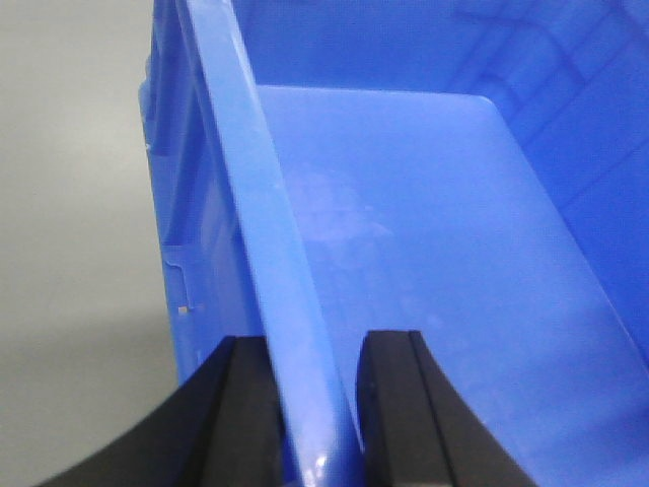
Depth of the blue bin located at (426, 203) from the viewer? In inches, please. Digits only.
14.8
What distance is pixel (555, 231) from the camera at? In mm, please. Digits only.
404
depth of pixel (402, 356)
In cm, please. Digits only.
9.9
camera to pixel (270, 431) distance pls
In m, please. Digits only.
0.084
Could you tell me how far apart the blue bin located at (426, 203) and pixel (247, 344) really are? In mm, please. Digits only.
290
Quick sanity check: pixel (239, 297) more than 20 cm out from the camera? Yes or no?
no
